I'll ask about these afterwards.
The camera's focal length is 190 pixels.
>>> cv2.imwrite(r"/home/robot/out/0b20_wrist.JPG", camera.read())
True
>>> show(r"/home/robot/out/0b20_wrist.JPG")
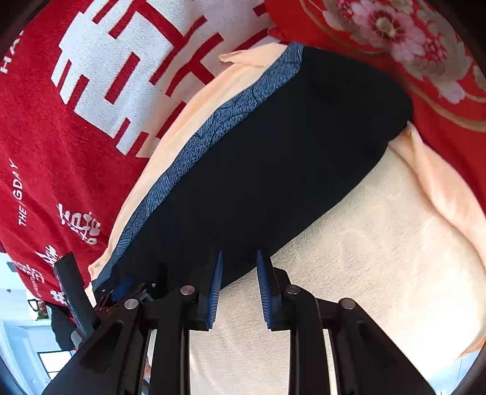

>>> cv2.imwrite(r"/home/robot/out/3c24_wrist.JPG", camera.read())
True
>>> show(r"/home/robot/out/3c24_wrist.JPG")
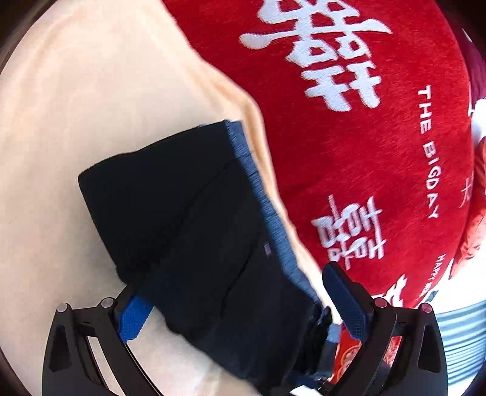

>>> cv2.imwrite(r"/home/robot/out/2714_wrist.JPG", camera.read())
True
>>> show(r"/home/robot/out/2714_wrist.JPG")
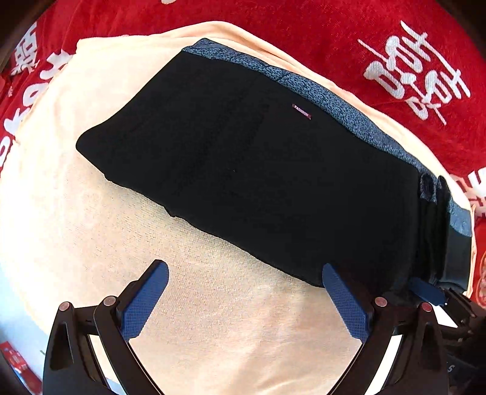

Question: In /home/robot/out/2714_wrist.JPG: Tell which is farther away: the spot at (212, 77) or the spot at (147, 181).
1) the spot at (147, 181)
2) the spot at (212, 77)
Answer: 2

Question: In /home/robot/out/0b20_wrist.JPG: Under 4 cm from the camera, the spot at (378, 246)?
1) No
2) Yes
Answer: 1

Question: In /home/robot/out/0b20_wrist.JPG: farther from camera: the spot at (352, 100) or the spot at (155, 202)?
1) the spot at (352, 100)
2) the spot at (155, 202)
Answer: 2

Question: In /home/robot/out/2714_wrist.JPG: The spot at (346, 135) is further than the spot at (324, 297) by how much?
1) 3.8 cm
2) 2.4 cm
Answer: 2

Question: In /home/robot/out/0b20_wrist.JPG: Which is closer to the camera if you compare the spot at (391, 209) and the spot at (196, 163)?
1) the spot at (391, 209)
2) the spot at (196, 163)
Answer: 1

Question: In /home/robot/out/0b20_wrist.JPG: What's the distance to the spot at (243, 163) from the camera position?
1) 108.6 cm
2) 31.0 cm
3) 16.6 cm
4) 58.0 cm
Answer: 3

